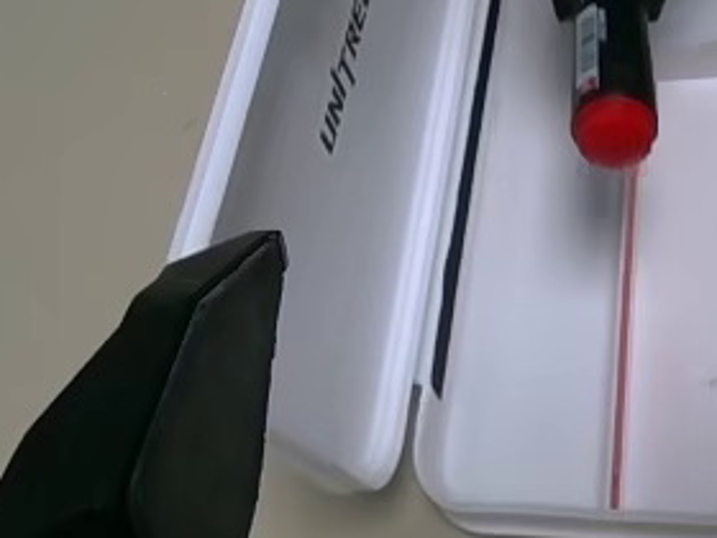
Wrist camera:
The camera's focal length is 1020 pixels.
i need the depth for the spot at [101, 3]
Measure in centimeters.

39.5 centimeters

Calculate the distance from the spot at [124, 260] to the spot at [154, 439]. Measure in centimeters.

24.3 centimeters

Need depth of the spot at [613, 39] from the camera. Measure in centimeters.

23.3 centimeters

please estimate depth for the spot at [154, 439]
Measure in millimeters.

90 millimeters

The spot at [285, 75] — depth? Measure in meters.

0.225 meters

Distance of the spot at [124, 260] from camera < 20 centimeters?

no

